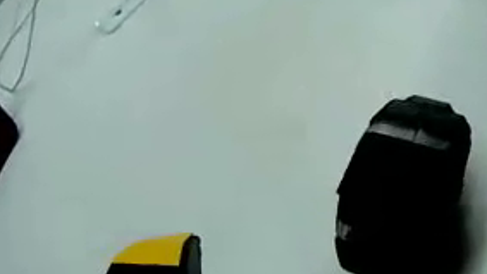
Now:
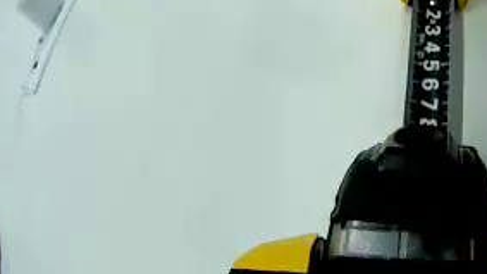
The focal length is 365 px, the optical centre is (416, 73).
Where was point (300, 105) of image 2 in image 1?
[350, 100]
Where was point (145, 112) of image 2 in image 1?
[221, 72]
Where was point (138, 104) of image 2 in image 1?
[216, 64]
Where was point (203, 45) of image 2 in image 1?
[285, 41]
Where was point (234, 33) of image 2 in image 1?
[313, 40]
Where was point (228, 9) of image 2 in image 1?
[311, 23]
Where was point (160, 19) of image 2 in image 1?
[252, 13]
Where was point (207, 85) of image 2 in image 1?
[281, 68]
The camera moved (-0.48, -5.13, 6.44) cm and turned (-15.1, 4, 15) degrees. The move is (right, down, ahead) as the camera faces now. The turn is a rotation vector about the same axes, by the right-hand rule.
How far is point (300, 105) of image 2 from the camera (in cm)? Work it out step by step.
Match in image 1: (350, 100)
Lens distortion: too large to triangulate
Estimated depth: about 19.0 cm
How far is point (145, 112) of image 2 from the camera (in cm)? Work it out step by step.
Match in image 1: (221, 72)
Lens distortion: too large to triangulate
Estimated depth: about 19.1 cm
